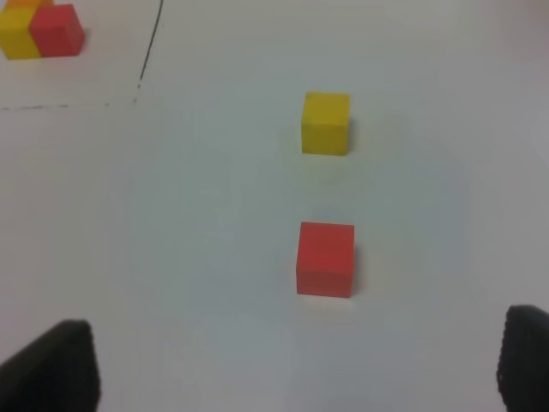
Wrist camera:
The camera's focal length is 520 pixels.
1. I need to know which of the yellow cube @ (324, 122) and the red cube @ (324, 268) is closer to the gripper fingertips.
the red cube
